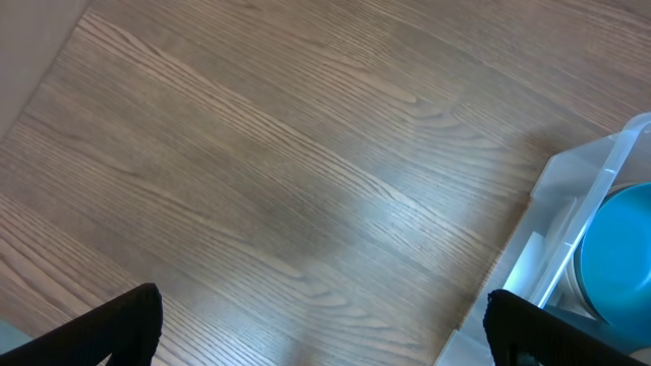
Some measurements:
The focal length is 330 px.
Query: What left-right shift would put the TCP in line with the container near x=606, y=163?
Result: right by 27 cm
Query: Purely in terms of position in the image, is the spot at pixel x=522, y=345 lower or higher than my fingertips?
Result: lower
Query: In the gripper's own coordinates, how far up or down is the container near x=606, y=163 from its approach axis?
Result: down by 5 cm
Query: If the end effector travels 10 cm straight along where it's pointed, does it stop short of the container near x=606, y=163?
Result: yes
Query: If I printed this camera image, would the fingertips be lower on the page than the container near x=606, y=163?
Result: yes
